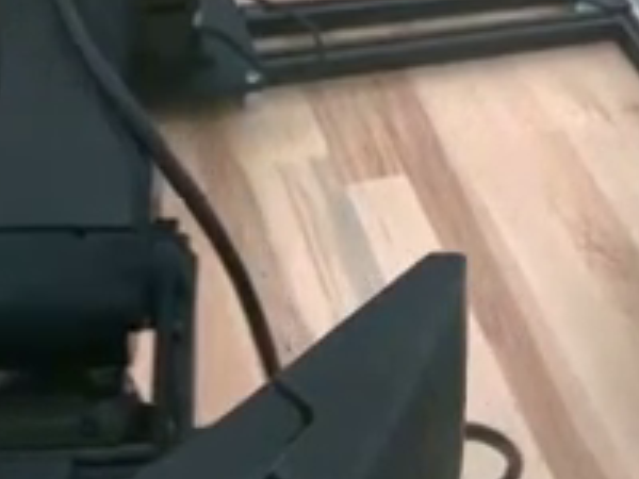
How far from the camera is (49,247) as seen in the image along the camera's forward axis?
309 mm

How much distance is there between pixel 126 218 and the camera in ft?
1.03

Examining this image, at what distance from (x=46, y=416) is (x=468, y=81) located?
1.728 feet

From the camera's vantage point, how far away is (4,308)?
307 mm

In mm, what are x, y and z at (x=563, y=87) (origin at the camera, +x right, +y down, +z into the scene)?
(191, -118, 786)

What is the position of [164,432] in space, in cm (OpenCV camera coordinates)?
(-4.3, 5.5, 32.1)

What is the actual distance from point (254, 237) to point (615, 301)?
232 millimetres

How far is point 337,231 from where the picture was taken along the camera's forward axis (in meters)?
0.68

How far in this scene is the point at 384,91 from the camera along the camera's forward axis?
769 millimetres

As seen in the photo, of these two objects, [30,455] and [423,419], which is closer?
[423,419]

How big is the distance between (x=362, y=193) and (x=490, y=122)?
0.403ft

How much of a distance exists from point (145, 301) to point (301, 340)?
312mm

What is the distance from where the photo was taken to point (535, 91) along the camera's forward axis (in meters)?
0.78

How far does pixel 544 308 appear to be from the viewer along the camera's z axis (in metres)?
0.64

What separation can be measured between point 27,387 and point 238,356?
0.944ft

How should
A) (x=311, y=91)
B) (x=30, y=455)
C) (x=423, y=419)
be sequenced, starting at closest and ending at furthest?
(x=423, y=419), (x=30, y=455), (x=311, y=91)

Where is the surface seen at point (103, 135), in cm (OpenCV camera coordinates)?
(-6.1, -3.1, 31.4)

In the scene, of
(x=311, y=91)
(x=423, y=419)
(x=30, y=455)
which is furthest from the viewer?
(x=311, y=91)

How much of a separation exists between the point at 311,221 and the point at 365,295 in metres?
0.07

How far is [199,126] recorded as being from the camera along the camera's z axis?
2.392 ft

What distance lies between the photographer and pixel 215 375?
0.60m
